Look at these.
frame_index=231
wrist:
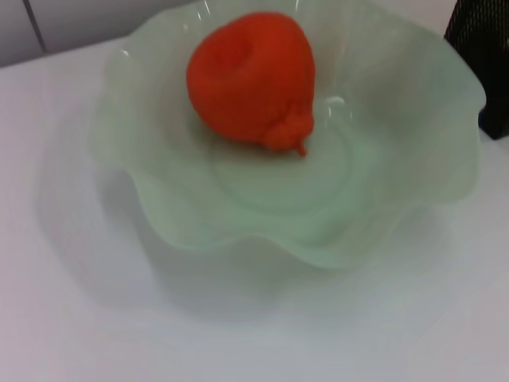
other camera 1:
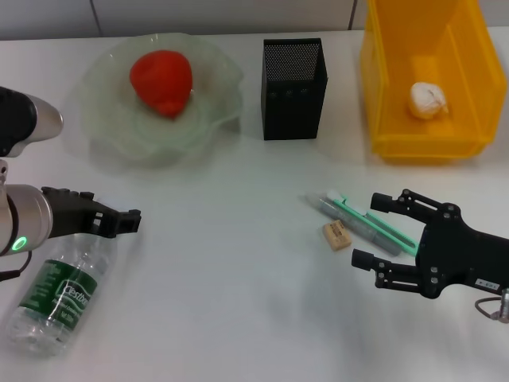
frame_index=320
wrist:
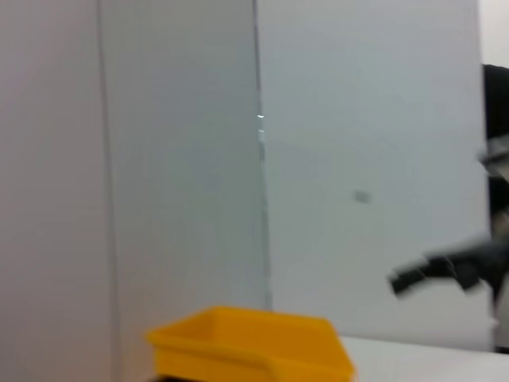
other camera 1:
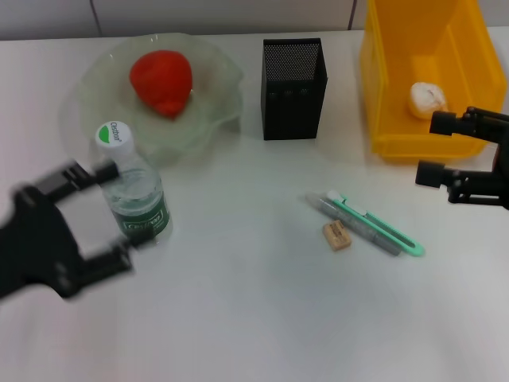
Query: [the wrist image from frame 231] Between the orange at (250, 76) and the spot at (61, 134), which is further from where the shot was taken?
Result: The spot at (61, 134)
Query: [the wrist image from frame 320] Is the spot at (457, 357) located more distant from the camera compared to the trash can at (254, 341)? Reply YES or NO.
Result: YES
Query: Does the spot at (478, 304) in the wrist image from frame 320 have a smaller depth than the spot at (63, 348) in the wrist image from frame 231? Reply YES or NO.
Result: NO
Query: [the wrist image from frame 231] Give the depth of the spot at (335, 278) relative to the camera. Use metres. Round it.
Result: 0.26m
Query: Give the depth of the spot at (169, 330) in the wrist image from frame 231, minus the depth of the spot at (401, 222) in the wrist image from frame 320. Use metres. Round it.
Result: -0.61m
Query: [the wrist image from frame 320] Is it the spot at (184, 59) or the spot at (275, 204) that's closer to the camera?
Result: The spot at (184, 59)
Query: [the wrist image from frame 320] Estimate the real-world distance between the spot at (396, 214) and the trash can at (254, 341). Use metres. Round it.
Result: 0.36m
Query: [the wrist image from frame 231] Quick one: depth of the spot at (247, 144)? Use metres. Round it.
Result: 0.31m
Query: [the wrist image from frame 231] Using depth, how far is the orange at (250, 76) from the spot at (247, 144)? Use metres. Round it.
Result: 0.06m
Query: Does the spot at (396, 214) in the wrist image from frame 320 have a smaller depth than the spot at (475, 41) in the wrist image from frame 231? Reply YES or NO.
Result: NO
